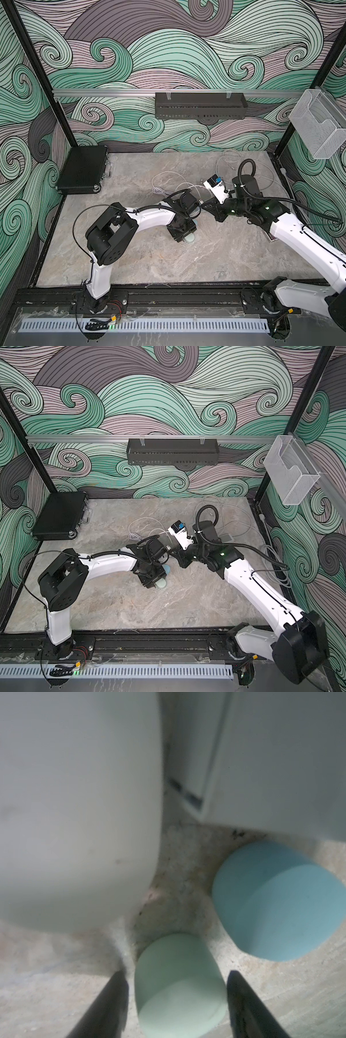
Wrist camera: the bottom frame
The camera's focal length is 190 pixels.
With the point at x=151, y=1004 as zero, what's the depth of the point at x=206, y=929, in centimetres? Answer in JSON.
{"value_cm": 2.8}
Give me the depth of the mint-green rounded case seen at x=177, y=985. Use centimetres. Answer in JSON.
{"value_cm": 7.4}
the depth at the point at x=276, y=889, in centimetres? Answer in JSON.
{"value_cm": 6.6}
Checking: how far is the point at x=331, y=913 from my camera right now, in centimetres? Answer in JSON.
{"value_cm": 8.0}
